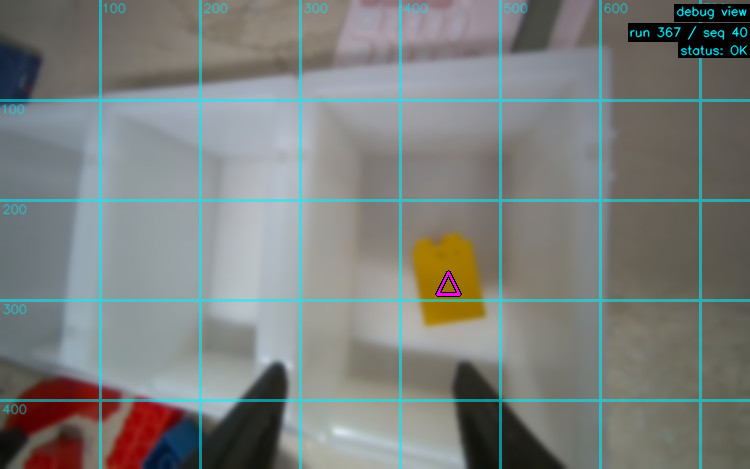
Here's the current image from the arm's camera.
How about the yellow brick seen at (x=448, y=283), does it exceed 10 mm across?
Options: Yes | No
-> Yes
